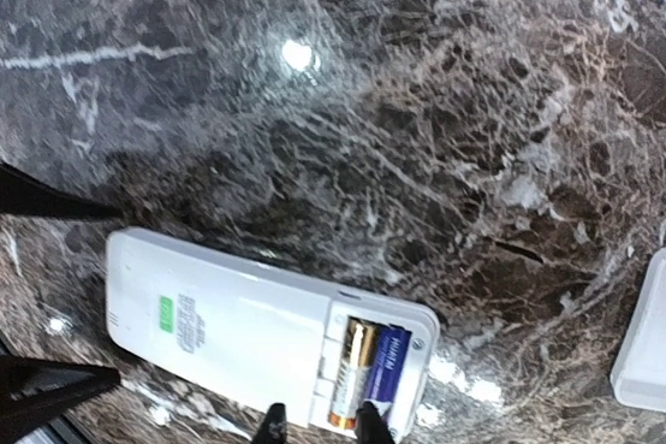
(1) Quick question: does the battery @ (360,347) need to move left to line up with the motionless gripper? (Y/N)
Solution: Y.
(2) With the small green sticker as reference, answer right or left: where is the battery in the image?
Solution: right
